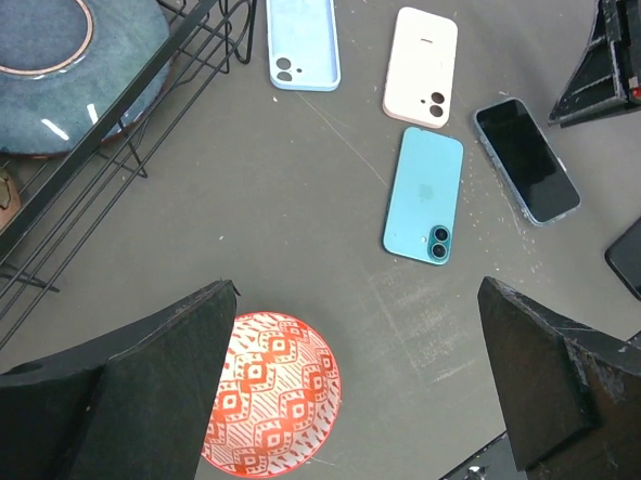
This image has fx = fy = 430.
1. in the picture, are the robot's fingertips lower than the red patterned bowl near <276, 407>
no
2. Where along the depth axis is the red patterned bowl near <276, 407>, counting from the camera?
about 35.4 centimeters
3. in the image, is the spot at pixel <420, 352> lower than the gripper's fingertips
yes
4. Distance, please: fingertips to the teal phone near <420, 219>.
about 29.6 centimeters
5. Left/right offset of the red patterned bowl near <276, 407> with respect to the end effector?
6.6 centimeters to the left
